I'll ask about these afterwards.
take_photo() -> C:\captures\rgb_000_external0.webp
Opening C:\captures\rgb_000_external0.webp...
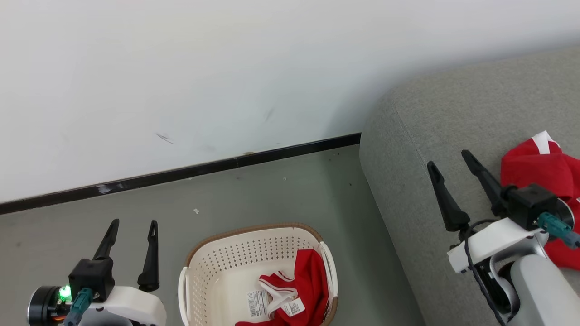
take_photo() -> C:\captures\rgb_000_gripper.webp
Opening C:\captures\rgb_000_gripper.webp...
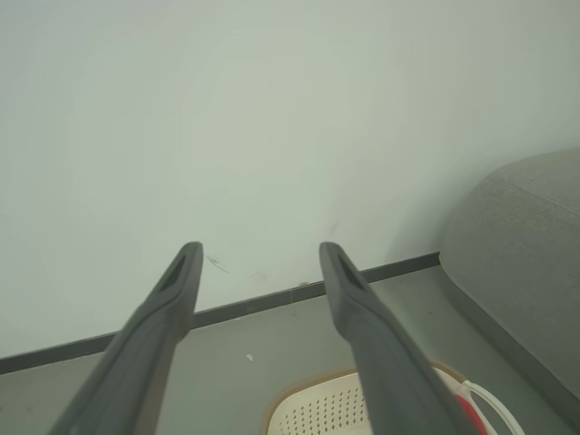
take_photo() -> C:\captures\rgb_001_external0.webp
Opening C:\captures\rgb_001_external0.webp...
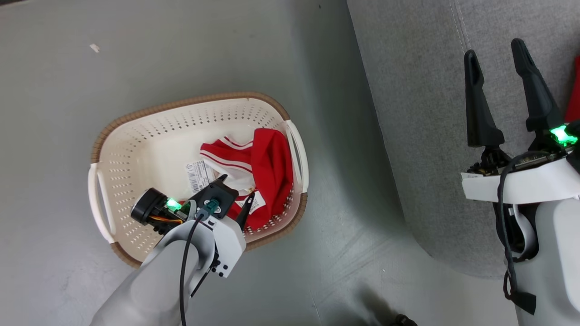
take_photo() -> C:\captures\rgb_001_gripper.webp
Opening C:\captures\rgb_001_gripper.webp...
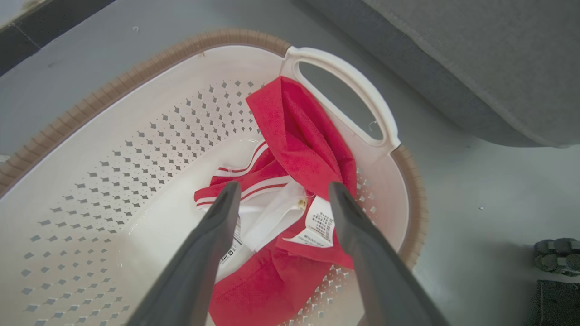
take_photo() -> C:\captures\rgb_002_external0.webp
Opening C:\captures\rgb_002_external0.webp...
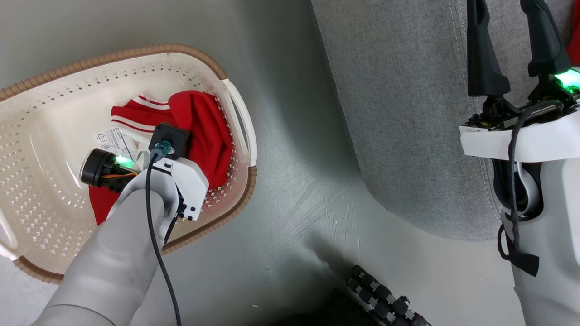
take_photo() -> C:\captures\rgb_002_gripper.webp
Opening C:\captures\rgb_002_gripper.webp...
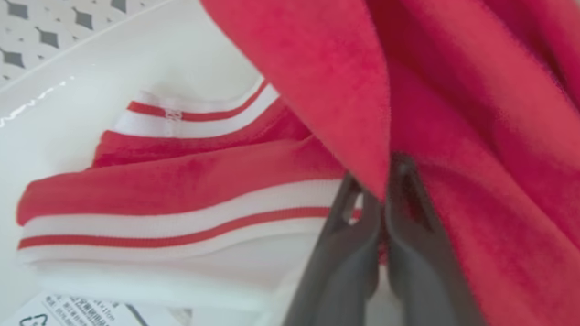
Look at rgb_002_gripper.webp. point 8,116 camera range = 18.8 centimeters.
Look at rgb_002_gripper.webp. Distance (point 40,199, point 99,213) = 2.1 centimeters.
